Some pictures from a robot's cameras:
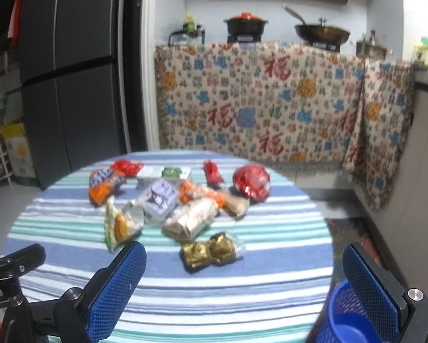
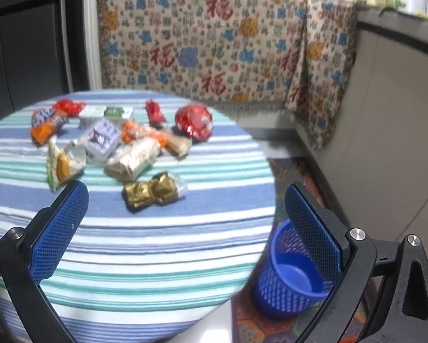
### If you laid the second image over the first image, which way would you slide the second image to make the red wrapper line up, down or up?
down

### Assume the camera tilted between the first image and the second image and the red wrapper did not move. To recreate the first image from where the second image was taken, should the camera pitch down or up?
up

